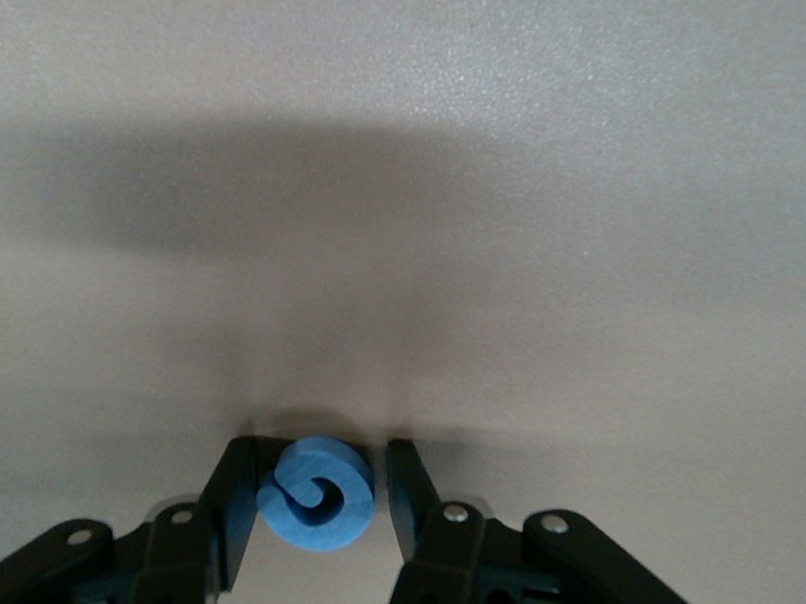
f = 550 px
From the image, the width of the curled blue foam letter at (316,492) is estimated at 30 mm.
